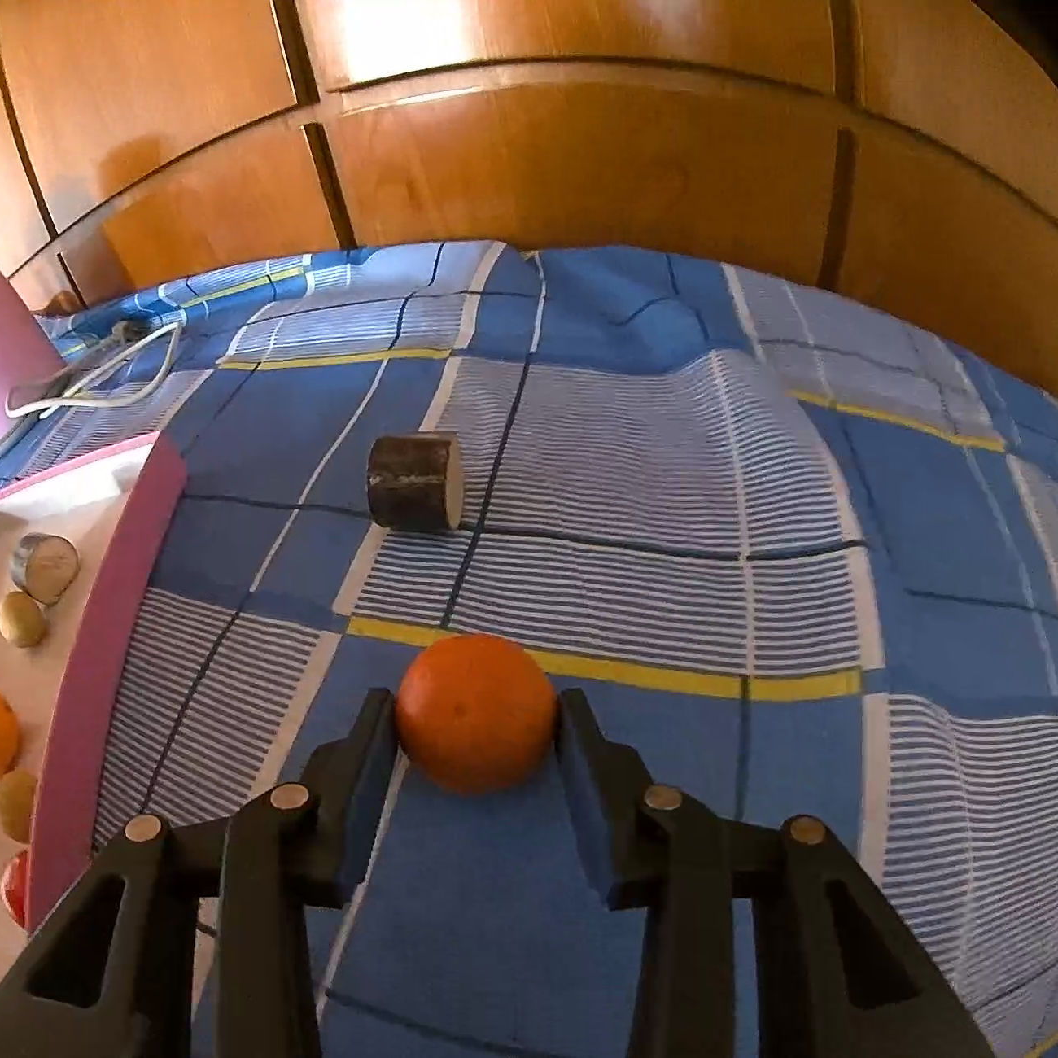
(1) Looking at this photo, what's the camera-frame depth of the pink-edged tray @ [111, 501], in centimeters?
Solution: 21.7 centimeters.
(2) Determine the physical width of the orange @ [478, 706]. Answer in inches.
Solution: 1.4 inches.
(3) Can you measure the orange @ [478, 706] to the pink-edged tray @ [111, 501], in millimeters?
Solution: 236 millimeters.
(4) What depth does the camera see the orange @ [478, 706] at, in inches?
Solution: 4.1 inches.
